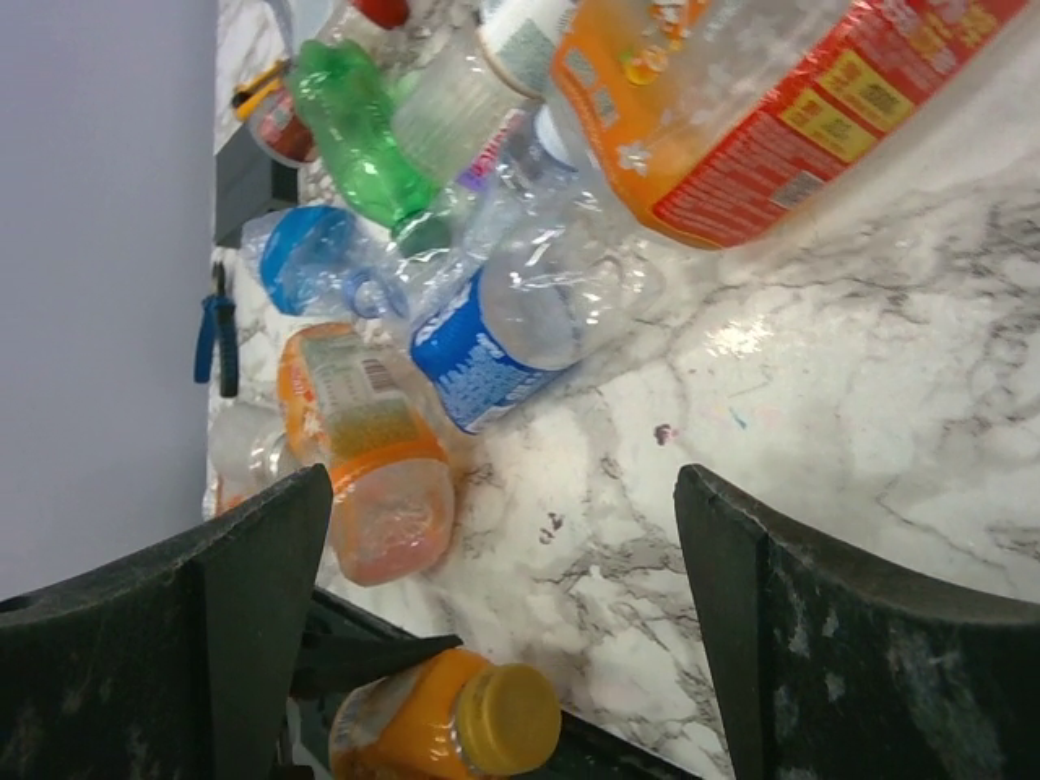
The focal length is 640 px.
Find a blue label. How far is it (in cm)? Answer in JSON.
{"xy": [478, 381], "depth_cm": 30.6}
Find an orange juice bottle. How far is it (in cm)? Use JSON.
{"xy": [351, 421], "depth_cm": 33.1}
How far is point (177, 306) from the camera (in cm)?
77.6
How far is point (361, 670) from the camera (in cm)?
26.9
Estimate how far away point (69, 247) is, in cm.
70.3
